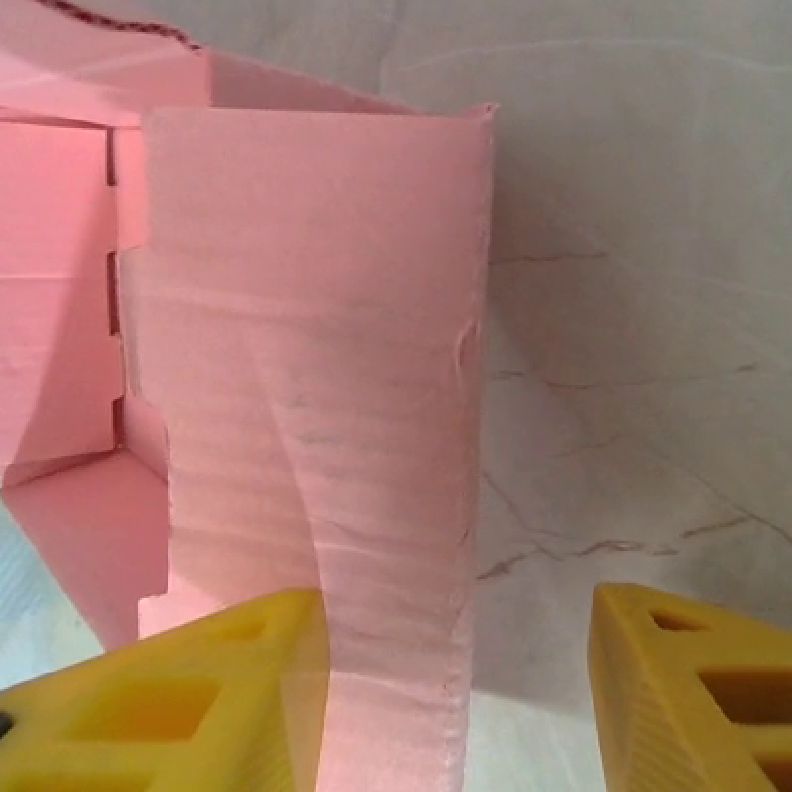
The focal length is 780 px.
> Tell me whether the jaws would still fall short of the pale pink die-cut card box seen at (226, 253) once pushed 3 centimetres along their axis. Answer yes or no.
no
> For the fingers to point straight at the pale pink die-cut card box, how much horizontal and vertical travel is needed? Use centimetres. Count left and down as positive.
(2.5, -4.3)
